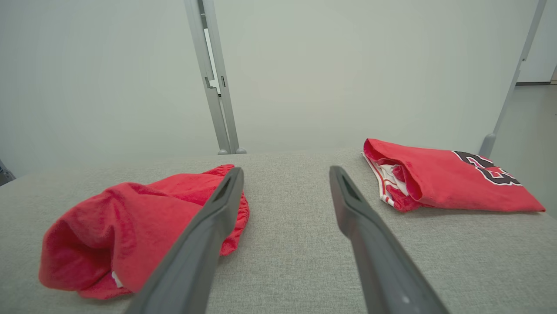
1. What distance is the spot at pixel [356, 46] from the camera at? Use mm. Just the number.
658
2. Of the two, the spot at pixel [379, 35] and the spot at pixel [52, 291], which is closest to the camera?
spot at pixel [52, 291]
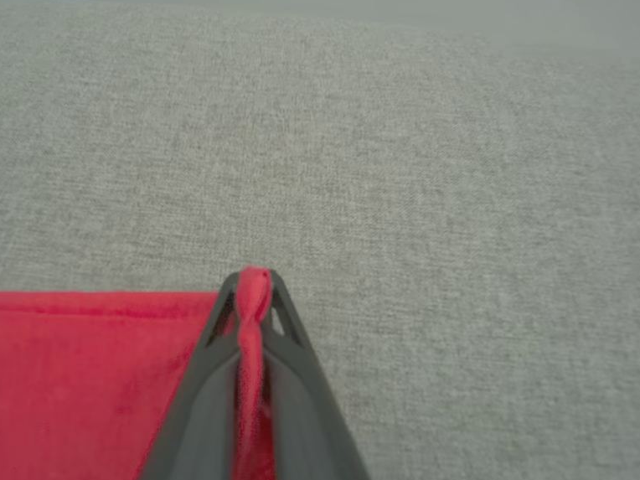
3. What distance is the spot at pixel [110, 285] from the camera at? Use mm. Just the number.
106
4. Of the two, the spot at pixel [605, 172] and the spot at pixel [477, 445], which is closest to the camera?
spot at pixel [477, 445]
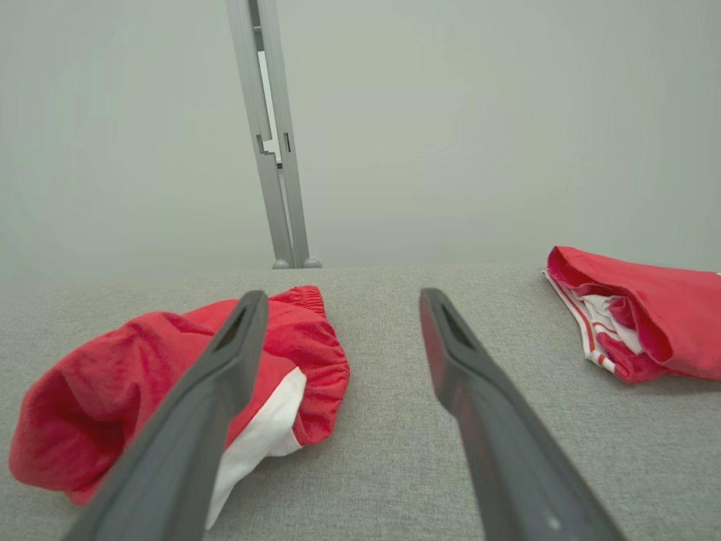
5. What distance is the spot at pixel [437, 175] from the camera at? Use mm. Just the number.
737
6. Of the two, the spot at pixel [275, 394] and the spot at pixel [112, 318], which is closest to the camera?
spot at pixel [275, 394]
